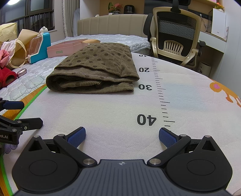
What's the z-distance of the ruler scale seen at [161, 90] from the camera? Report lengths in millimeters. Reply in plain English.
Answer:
The estimated depth of the ruler scale seen at [161, 90] from the camera is 238 millimeters.
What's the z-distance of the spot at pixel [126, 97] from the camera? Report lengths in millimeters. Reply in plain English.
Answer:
The estimated depth of the spot at pixel [126, 97] from the camera is 217 millimeters.
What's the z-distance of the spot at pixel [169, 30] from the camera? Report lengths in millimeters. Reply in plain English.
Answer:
The estimated depth of the spot at pixel [169, 30] from the camera is 843 millimeters.
